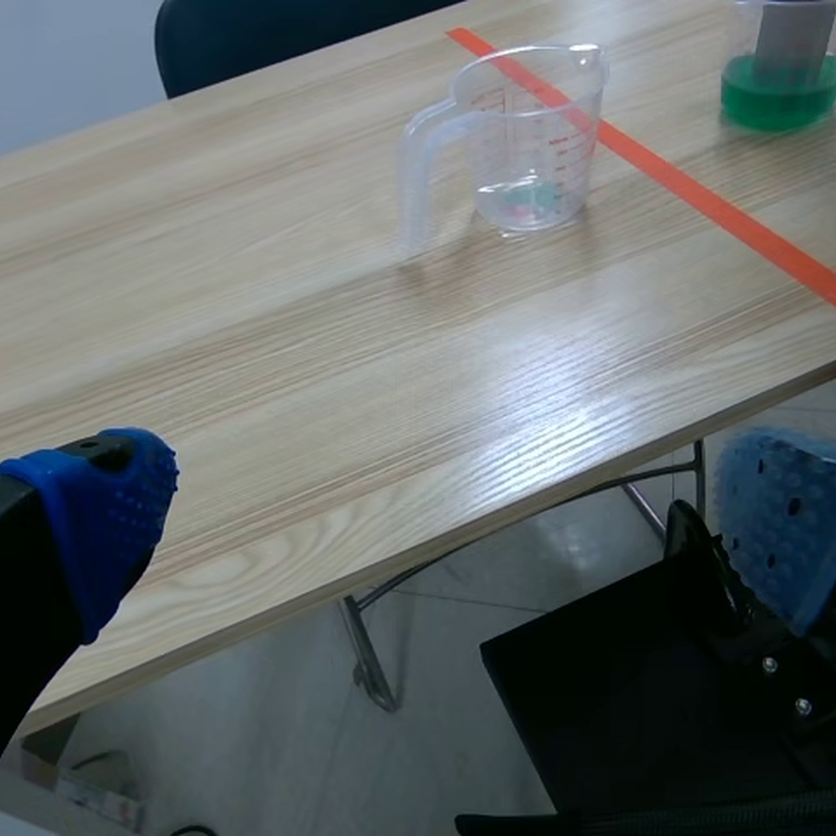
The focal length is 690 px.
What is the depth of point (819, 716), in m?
0.421
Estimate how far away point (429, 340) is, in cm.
39.3
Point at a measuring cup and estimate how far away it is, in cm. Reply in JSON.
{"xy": [528, 138], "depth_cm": 38.8}
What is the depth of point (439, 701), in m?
0.980
